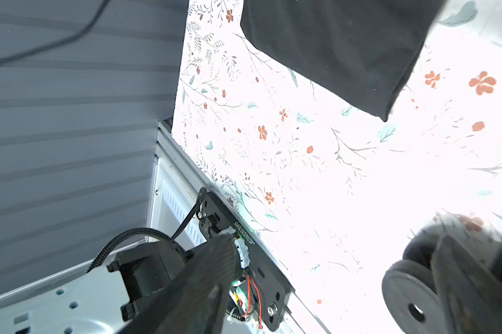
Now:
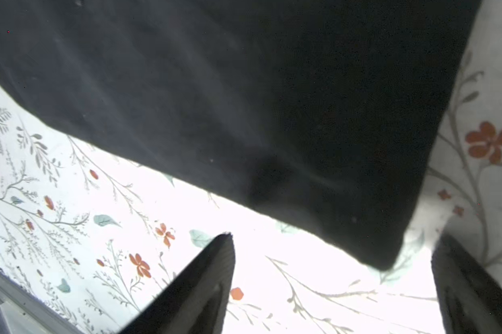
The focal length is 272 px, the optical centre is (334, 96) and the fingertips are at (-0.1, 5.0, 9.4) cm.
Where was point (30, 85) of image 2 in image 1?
[259, 28]
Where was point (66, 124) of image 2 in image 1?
[267, 47]
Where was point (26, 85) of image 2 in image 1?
[257, 27]
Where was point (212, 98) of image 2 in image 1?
[335, 42]
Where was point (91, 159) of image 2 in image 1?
[259, 71]
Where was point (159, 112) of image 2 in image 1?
[313, 45]
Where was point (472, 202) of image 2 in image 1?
[422, 104]
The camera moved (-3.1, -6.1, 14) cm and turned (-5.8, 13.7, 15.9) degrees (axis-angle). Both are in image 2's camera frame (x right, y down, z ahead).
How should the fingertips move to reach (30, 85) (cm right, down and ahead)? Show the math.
In image 1: (259, 28)
Lens distortion: small
With the camera's turn undone = (259, 28) rotated by (5.8, -13.7, -15.9) degrees = (157, 25)
Disparity in x = 157 - 30 = 127 px
Pixels from centre = 157 - 334 = -177 px
Depth = (focal length · move right - pixels from centre · move ahead) / disparity = (272 · (-3.1) - (-177) · 14) / 127 = (-843.2 - (-2478)) / 127 = 1634.8 / 127 = 12.9 cm
Right of the camera = (x - centre x) · depth / focal length = (30 - 334) · 12.9 / 272 = -14.4 cm
Down from the camera = (y - centre y) · depth / focal length = (85 - 96) · 12.9 / 272 = -0.5 cm
Offset = (right, down, depth) - fingertips = (-14.4, -0.5, 12.9) - (-0.1, 5.0, 9.4) = (-14.3, -5.5, 3.5) cm
Is that point where the fingertips would close? no
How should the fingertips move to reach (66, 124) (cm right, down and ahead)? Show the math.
In image 1: (267, 47)
Lens distortion: small
With the camera's turn undone = (267, 47) rotated by (5.8, -13.7, -15.9) degrees = (174, 44)
Disparity in x = 174 - 66 = 108 px
Pixels from centre = 174 - 334 = -160 px
Depth = (focal length · move right - pixels from centre · move ahead) / disparity = (272 · (-3.1) - (-160) · 14) / 108 = (-843.2 - (-2240)) / 108 = 1396.8 / 108 = 12.9 cm
Right of the camera = (x - centre x) · depth / focal length = (66 - 334) · 12.9 / 272 = -12.7 cm
Down from the camera = (y - centre y) · depth / focal length = (124 - 96) · 12.9 / 272 = 1.3 cm
Offset = (right, down, depth) - fingertips = (-12.7, 1.3, 12.9) - (-0.1, 5.0, 9.4) = (-12.6, -3.7, 3.5) cm
Is that point where the fingertips would close? no
